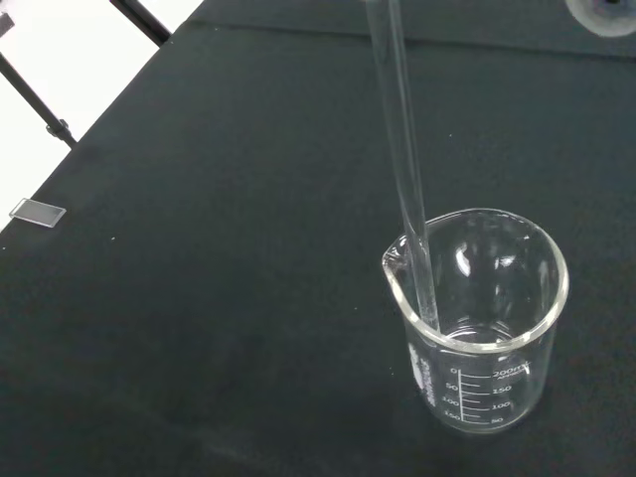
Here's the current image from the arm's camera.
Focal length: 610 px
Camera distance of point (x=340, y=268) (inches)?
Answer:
Point (x=340, y=268) sits about 14.9 inches away.
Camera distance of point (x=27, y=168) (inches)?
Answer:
Point (x=27, y=168) sits about 43.8 inches away.
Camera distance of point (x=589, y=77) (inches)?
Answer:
Point (x=589, y=77) sits about 17.1 inches away.
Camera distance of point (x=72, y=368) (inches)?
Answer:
Point (x=72, y=368) sits about 14.8 inches away.
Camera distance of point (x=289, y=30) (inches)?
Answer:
Point (x=289, y=30) sits about 21.7 inches away.
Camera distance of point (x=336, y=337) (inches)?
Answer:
Point (x=336, y=337) sits about 13.7 inches away.
